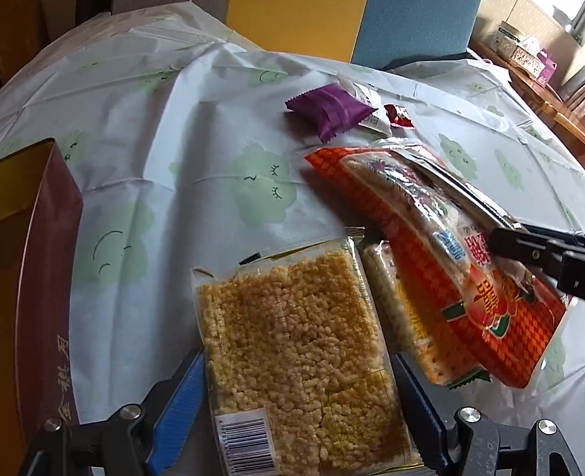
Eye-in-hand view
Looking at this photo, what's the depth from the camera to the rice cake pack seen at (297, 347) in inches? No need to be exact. 4 in.
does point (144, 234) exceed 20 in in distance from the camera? No.
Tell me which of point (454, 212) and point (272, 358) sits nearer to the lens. Point (272, 358).
